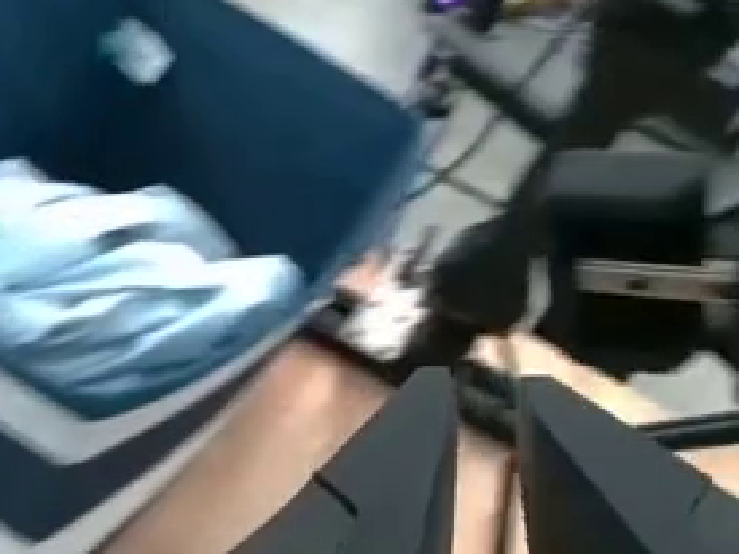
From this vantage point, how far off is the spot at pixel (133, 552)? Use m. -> ~0.569 meters
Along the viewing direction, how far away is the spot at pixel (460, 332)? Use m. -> ~0.804 meters
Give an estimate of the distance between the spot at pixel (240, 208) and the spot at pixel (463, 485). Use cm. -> ~29.1 centimeters
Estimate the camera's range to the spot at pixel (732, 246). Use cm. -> ~20.0 centimeters
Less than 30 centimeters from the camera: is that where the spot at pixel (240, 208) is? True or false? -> false
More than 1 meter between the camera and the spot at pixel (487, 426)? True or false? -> false
